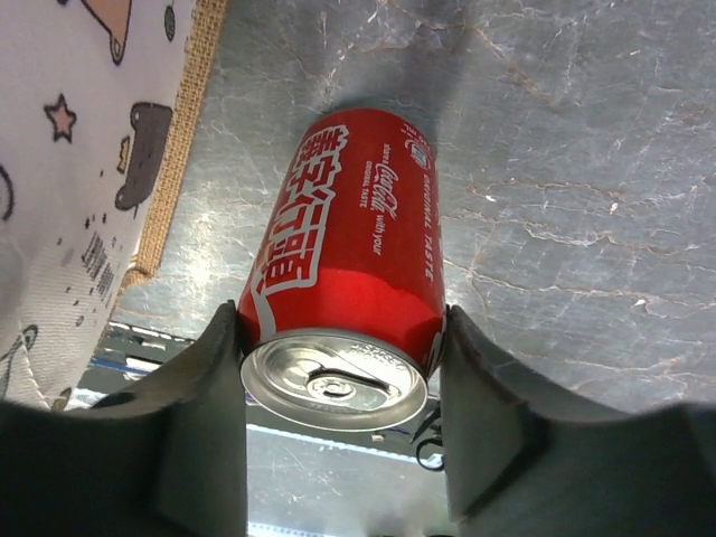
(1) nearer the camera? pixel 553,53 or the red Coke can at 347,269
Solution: The red Coke can at 347,269.
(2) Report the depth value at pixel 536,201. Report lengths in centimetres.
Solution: 21.1 centimetres.
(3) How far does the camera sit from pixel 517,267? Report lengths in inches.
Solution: 9.6 inches.
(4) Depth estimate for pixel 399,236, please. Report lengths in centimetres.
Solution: 13.2 centimetres.
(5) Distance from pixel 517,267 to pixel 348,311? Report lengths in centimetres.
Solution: 16.0 centimetres.
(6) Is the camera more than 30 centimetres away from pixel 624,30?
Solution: Nope.
